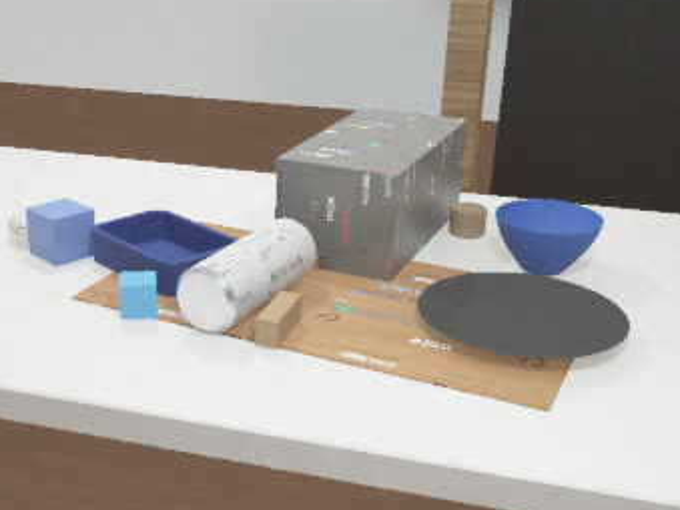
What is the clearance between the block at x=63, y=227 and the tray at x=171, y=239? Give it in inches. 0.2
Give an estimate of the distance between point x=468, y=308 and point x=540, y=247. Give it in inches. 3.6
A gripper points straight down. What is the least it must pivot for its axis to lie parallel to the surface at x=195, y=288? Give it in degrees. 0
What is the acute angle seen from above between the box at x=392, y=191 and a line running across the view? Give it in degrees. 68
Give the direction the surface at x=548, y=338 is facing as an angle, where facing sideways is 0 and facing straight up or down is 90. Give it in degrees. 90
